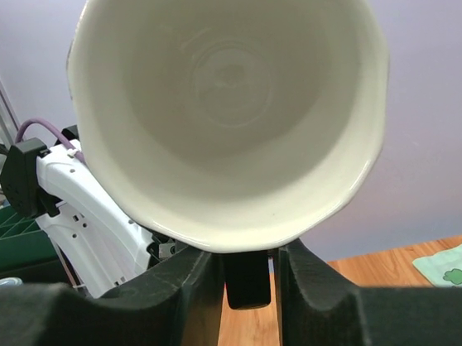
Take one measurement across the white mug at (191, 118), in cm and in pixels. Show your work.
Real size ≈ 8.2 cm
Endpoints: (78, 118), (384, 118)
Size in the image = 384 − 78 = 306 px
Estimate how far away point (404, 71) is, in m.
0.701
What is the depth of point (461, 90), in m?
0.720
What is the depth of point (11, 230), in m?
0.937
